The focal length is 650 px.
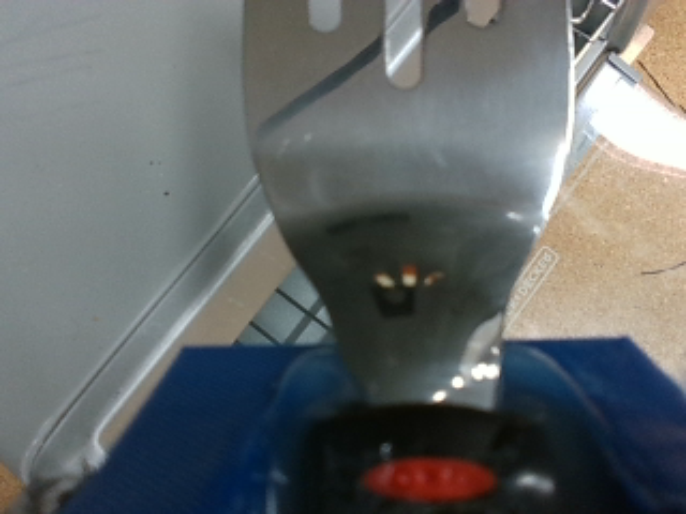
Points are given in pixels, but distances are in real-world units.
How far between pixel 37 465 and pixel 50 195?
0.224 feet

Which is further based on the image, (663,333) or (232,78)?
(663,333)

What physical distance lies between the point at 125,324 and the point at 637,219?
0.35m

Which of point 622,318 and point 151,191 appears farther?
point 622,318

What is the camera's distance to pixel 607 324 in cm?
40.3

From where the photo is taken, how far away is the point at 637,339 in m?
0.40

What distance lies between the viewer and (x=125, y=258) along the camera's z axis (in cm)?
16.9

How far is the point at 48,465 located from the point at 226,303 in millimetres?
57

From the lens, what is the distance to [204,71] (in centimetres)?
18.1

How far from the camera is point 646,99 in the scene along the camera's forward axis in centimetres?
44.0

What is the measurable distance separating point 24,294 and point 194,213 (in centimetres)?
4.7

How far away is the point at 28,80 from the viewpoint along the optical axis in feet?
0.60

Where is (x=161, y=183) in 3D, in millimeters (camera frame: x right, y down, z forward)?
(-51, -19, 174)

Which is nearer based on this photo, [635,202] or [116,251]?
[116,251]

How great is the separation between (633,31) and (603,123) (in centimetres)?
4.9

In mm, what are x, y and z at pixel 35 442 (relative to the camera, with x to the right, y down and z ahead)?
(-77, 45, 160)

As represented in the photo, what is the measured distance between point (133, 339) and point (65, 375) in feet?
0.06

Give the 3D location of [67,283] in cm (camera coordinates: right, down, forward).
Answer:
(-7.3, 0.7, 16.8)

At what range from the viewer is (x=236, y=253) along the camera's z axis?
0.556 ft

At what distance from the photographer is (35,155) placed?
0.582 ft

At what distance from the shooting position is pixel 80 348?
16.4 centimetres
